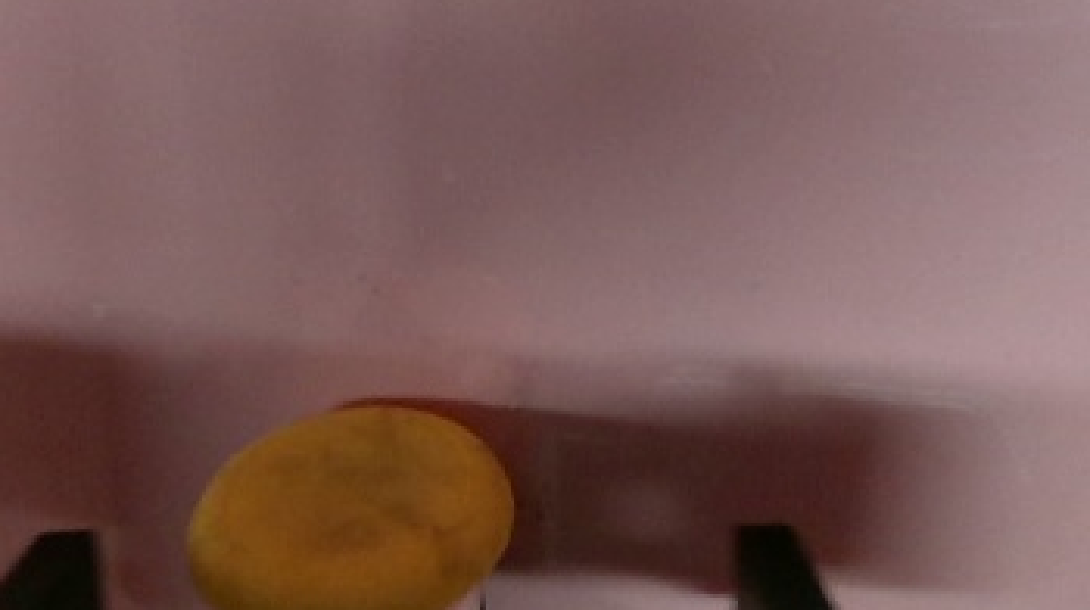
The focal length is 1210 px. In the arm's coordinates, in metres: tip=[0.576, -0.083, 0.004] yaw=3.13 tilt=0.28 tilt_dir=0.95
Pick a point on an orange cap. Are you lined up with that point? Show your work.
Orange cap: pixel (353, 515)
Where the gripper would land: (420, 570)
Error right in the image ≈ -0.005 m
Error up in the image ≈ 0.018 m
Image right, in the arm's axes = (cos(yaw), sin(yaw)) = (cos(3.13), sin(3.13)) = (-1.000, 0.012)
Image up, in the arm's axes = (-sin(yaw), cos(yaw)) = (-0.012, -1.000)
Move = error right · image right + error up · image up = -0.005 · (-1.000, 0.012) + 0.018 · (-0.012, -1.000) = (0.005, -0.018) m
Goal = tip + move = (0.576, -0.083) + (0.005, -0.018) = (0.581, -0.101) m
Distance to move = √(0.005² + (-0.018)²) = 0.019 m
Lined up (within 0.02 m)? 0.019 < 0.02, so yes
